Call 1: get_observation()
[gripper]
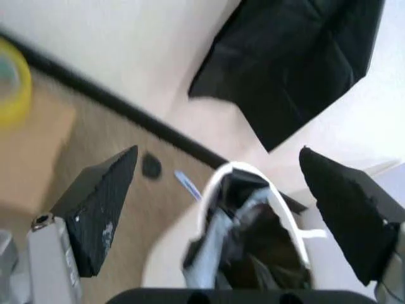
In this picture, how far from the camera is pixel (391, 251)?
Its depth is about 7.4 centimetres.
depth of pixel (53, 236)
Roughly 6.4 centimetres.
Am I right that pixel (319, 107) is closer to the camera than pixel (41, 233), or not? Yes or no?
no
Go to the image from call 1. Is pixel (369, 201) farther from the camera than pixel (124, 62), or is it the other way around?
I think pixel (124, 62).
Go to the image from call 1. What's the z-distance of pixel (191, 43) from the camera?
Roughly 45.5 centimetres from the viewpoint.
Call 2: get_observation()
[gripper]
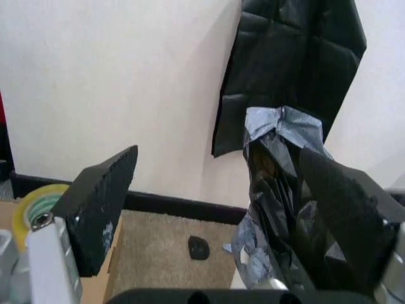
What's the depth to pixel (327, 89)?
That's 47.3 centimetres.
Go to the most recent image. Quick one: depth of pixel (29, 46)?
Depth: 42.1 centimetres.
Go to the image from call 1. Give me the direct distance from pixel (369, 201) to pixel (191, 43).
Best guess: 43.3 centimetres.
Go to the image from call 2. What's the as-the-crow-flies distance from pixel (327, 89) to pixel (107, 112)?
Around 51.9 centimetres, point to point.
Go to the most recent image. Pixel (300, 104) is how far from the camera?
I'd say 49.8 centimetres.
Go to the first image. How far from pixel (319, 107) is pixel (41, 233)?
Around 53.3 centimetres, point to point.
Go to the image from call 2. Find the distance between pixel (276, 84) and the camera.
It's about 48.1 centimetres away.
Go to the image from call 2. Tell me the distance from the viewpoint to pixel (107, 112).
Depth: 49.3 centimetres.
